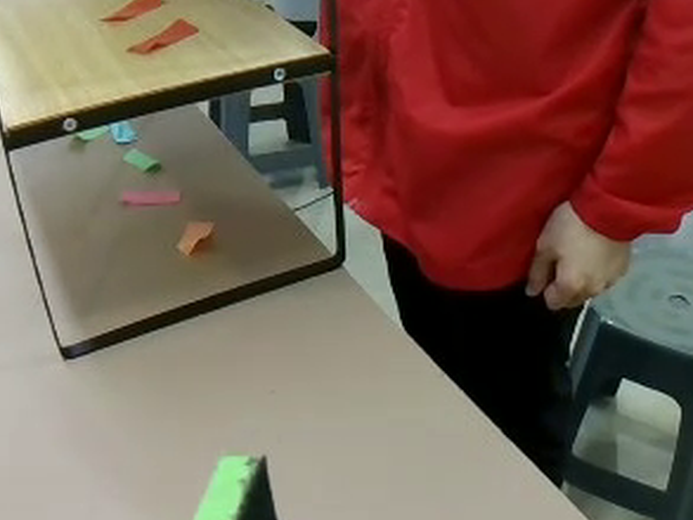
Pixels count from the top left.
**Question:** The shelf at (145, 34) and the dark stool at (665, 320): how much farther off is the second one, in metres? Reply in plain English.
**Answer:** The dark stool at (665, 320) is farther by 0.685 metres.

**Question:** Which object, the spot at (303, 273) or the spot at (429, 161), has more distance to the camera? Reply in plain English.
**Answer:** The spot at (429, 161) is further away.

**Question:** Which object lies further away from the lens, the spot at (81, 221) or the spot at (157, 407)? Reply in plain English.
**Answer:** The spot at (81, 221) is the more distant one.

